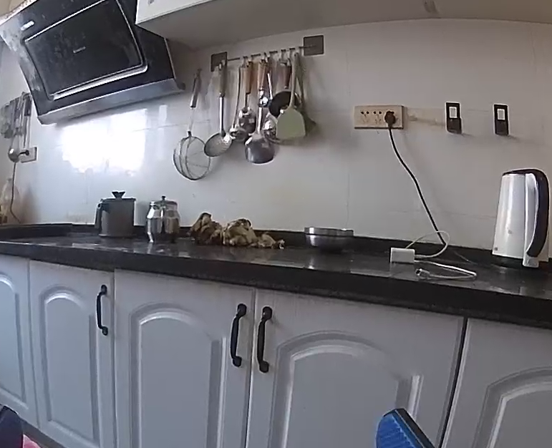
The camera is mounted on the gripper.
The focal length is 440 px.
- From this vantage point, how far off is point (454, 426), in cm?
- 65.1 centimeters
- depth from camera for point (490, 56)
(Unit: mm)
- 1139 millimeters
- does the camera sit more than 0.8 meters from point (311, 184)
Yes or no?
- yes
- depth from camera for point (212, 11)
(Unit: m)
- 1.275 meters
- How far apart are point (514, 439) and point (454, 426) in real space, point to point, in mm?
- 114 millimeters
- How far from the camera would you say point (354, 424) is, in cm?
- 73.4 centimeters
